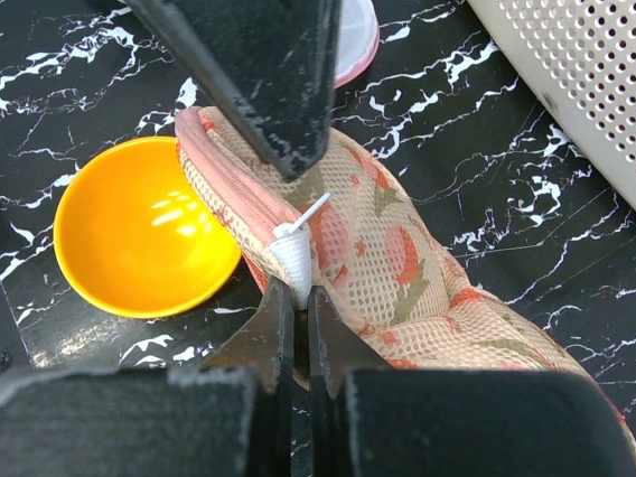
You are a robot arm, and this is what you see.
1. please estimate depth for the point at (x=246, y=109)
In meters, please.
0.097 m
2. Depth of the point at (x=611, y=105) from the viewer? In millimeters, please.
305 mm
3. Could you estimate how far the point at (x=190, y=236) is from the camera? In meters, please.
0.288 m
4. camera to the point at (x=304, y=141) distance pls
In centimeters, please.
10.3 cm
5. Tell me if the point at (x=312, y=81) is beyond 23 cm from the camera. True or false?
False
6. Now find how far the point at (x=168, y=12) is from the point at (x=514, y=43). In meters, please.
0.348 m
